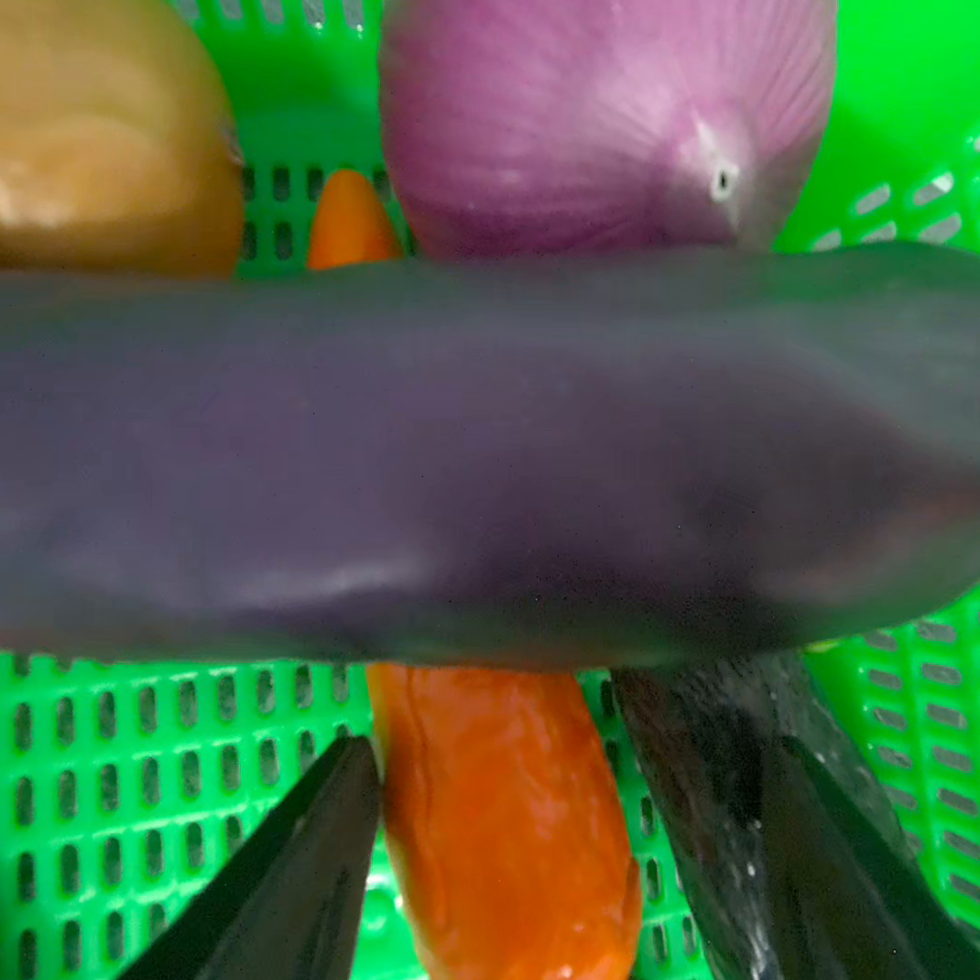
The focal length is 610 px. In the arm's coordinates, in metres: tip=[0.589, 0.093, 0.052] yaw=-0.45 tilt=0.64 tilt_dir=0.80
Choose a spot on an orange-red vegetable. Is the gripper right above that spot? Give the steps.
Orange-red vegetable: at (508, 826)
Spot straight below the gripper: (556, 779)
Offset right in the picture ~ -0.008 m
Offset up in the picture ~ -0.002 m
Picture right, in the arm's axes = (cos(yaw), sin(yaw)) = (cos(-0.45), sin(-0.45)) = (0.900, -0.435)
Picture up, in the arm's axes = (-sin(yaw), cos(yaw)) = (0.435, 0.900)
Move = offset right * picture right + offset up * picture up = -0.008 * (0.900, -0.435) + (-0.002) * (0.435, 0.900) = (-0.008, 0.002) m
New position = tip + move = (0.589, 0.093) + (-0.008, 0.002) = (0.581, 0.095) m
Length of the move = sqrt((-0.008)**2 + 0.002**2) = 0.008 m
Lined up (within 0.02 m)? 0.008 < 0.02, so yes
